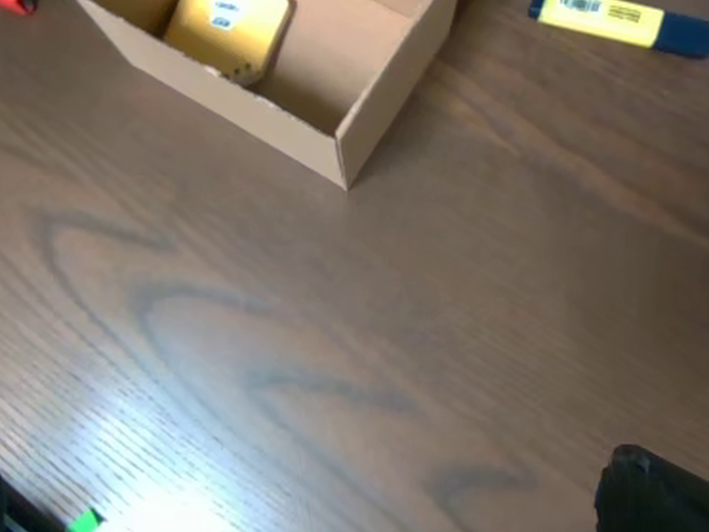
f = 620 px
- Need the farther of the spot at pixel <425, 494> and the spot at pixel <6, 27> from the camera.
[1] the spot at pixel <6, 27> [2] the spot at pixel <425, 494>
- 1
- Judging from the image, how far is the spot at pixel <507, 304> from the spot at pixel <425, 494>?
[1] 6 centimetres [2] 28 centimetres [3] 13 centimetres
- 3
- From this vantage point, how far off is the spot at pixel <185, 220>?
[1] 15 centimetres [2] 26 centimetres [3] 43 centimetres [4] 9 centimetres
- 3
- the depth at the spot at pixel <14, 67>?
[1] 45 centimetres [2] 28 centimetres
- 1
- What's the distance to the spot at pixel <25, 403> from the camera position?
[1] 27 centimetres [2] 64 centimetres [3] 41 centimetres
- 3
- What distance separates the spot at pixel <279, 218> from the camera?
[1] 28 centimetres [2] 43 centimetres
- 2
- From where this photo was taken, how far away is the spot at pixel <507, 304>?
[1] 5 centimetres [2] 10 centimetres [3] 41 centimetres [4] 20 centimetres
- 3
